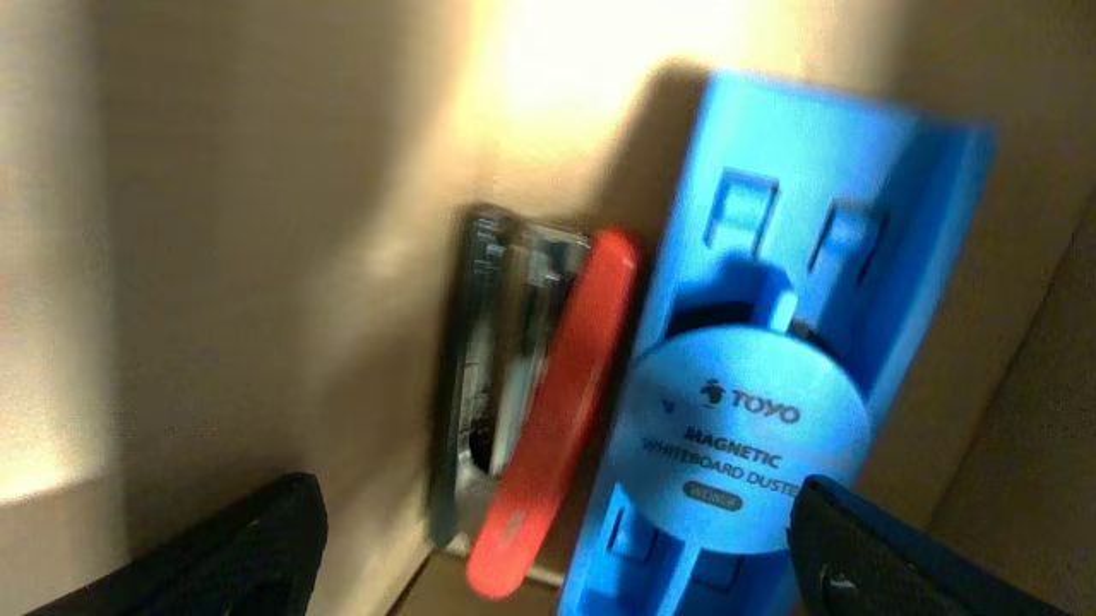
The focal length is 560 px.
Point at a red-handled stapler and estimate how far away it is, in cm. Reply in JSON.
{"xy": [545, 409], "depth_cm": 13.2}
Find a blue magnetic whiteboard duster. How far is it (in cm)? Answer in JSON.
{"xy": [754, 341], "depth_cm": 9.9}
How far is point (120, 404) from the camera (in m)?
0.06
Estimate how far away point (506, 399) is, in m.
0.14
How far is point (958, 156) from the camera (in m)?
0.09
